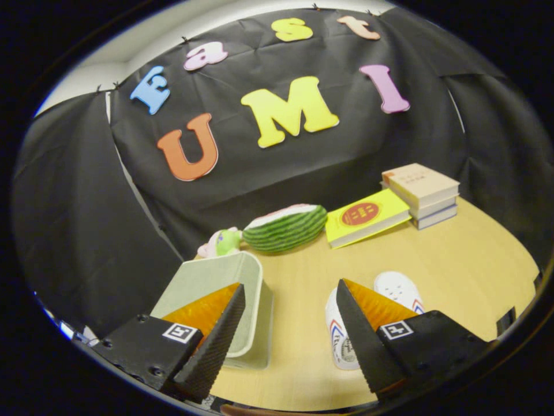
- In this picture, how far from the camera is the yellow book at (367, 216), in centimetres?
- 54.0 centimetres
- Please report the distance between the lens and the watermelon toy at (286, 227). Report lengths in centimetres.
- 56.6 centimetres
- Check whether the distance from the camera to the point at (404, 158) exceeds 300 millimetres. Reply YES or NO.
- YES
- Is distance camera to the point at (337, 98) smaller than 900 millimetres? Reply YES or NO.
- YES
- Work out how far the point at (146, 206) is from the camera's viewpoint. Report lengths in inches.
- 34.7 inches
